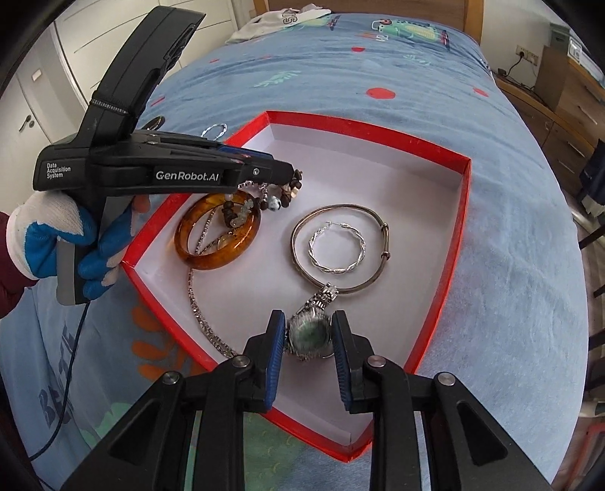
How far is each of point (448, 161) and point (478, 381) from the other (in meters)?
0.15

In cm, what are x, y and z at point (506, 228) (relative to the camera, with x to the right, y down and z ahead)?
(16.4, -2.4, 13.9)

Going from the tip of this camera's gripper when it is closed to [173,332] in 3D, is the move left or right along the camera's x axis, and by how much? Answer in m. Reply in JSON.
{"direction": "left", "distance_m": 0.075}

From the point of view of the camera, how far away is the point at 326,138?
0.20 meters

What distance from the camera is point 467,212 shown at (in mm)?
150

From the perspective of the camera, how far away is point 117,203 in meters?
0.10

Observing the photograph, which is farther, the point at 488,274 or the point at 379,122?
the point at 379,122

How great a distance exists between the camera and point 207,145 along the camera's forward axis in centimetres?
15.6

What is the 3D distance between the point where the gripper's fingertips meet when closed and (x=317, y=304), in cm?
1.0

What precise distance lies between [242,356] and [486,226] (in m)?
0.19

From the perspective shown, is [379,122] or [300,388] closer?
[300,388]

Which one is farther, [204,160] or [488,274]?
[488,274]

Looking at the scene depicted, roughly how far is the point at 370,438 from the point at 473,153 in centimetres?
26.3

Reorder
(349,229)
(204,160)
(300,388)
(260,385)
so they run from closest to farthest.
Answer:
(260,385) < (204,160) < (300,388) < (349,229)

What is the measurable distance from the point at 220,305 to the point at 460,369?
0.514 feet

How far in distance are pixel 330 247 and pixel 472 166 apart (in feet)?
0.55

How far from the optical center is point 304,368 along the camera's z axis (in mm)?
120

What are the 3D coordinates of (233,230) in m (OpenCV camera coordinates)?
(-0.057, -0.021, 0.172)

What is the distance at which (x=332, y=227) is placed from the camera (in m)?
0.16

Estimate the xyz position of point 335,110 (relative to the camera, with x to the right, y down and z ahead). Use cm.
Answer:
(3.3, -18.0, 24.4)

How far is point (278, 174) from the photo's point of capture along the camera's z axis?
0.16 metres

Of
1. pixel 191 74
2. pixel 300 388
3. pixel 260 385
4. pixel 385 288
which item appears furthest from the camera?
pixel 191 74

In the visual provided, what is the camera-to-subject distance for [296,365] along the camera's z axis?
122mm

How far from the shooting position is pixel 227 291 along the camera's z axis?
0.497 feet

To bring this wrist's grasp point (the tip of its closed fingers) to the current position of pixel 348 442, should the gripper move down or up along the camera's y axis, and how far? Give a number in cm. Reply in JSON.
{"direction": "down", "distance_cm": 6.1}

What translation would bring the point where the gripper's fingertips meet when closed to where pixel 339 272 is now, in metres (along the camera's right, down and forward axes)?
(0.019, -0.027, 0.016)

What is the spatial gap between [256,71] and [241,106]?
20.2 centimetres
